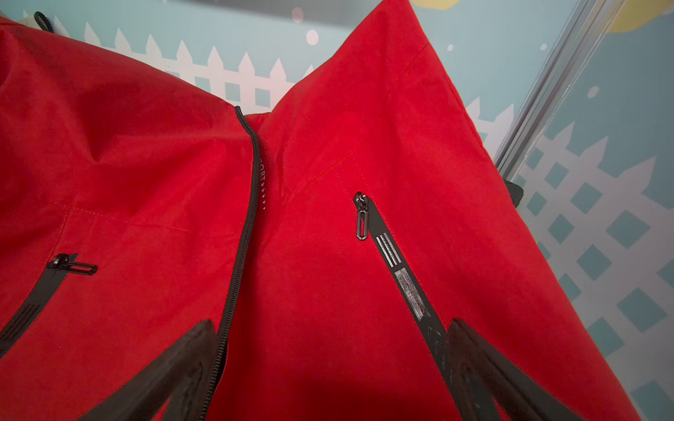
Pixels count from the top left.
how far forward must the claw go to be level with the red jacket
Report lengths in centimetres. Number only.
14.1
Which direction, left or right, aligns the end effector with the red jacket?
left
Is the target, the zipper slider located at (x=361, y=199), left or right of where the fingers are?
right
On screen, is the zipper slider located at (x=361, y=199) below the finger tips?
no
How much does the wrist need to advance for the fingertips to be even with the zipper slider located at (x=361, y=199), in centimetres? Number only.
12.9
